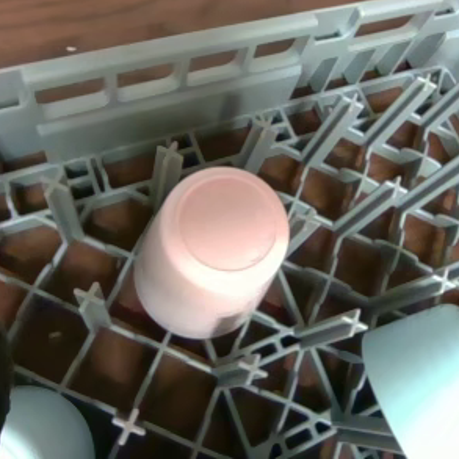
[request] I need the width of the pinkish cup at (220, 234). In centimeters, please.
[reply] 6
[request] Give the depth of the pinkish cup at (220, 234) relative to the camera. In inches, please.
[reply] 9
